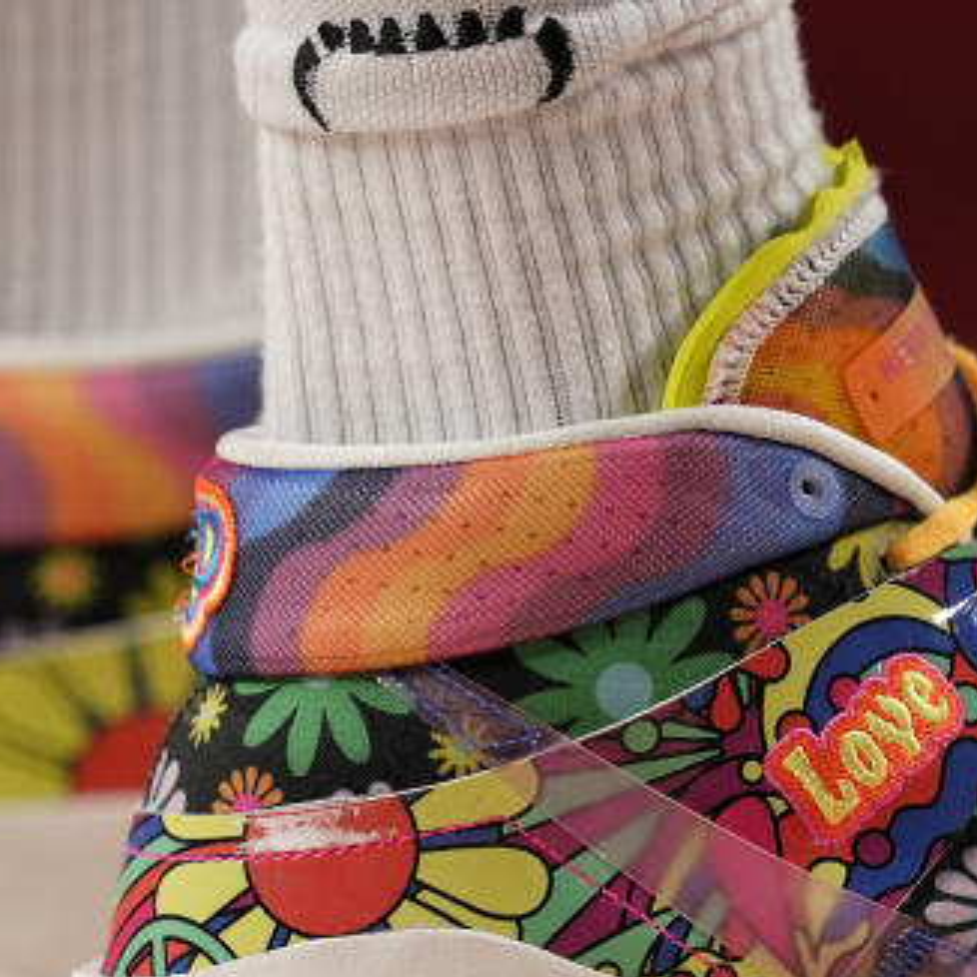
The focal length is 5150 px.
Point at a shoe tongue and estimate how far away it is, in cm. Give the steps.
Pixel: (837, 337)
Edge pixels: (750, 256), (972, 463)
Size in pixels = √((972 - 750)² + (463 - 256)²) = 304 px
Actual size ≈ 4.4 cm
Depth = focal length · actual size / size in pixels = 5150 · 4.4 / 304 = 74.5 cm
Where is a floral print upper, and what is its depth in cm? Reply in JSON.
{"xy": [975, 783], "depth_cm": 74.8}
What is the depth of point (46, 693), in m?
0.876
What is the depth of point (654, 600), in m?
0.737
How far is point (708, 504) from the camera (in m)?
0.736
